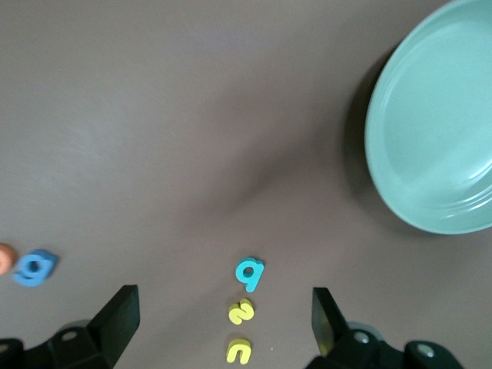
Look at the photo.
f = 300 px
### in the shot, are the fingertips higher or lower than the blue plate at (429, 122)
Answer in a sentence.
The fingertips are lower in the shot.

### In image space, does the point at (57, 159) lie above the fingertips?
Yes.

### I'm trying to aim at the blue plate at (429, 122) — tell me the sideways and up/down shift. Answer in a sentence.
To face the blue plate head-on, the hand should translate 17.5 centimeters right and 10.4 centimeters up.

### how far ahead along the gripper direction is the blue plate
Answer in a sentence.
The gripper's remaining advance to be level with the blue plate is 11.2 centimeters.

